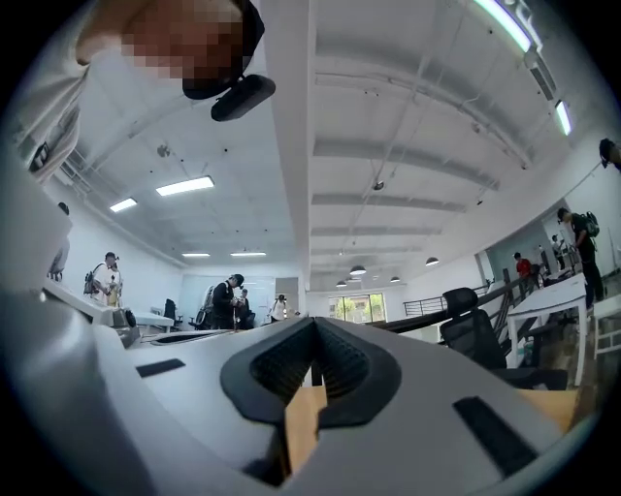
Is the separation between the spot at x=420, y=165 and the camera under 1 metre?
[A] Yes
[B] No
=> B
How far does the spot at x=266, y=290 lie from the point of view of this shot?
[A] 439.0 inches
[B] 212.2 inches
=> B
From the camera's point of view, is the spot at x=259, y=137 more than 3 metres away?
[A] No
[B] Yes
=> A
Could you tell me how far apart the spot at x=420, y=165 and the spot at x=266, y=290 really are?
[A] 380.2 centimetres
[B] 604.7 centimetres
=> B
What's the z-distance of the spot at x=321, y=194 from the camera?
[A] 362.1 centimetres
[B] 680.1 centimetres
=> A
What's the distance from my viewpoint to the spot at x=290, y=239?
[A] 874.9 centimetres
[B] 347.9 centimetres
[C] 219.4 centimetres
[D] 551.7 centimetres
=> D
